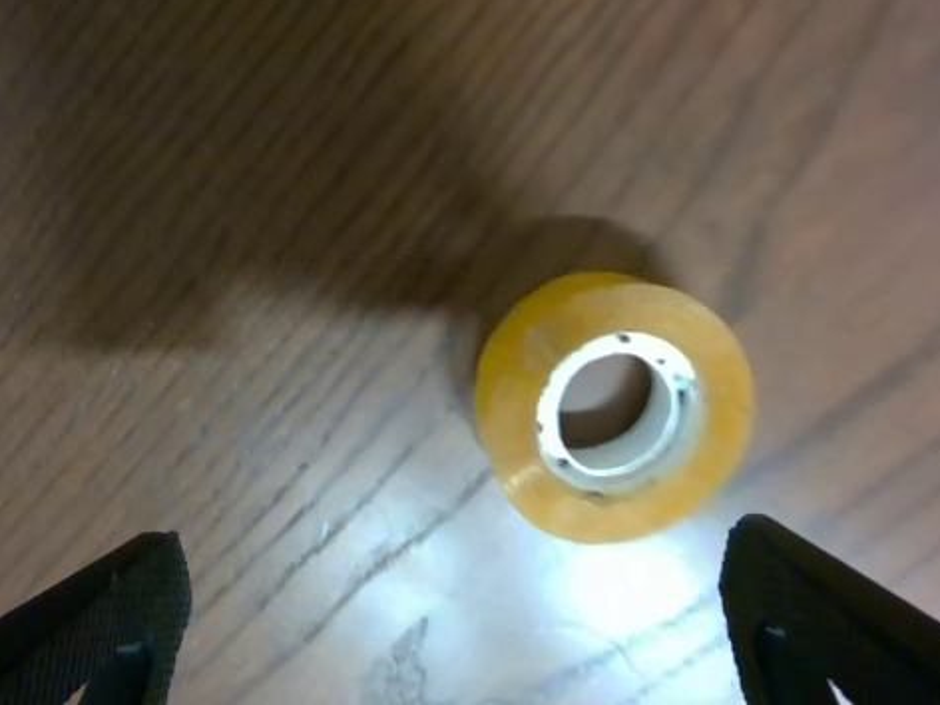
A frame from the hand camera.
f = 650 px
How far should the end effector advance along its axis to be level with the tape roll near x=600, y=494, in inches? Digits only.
1.4
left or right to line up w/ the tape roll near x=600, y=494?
right
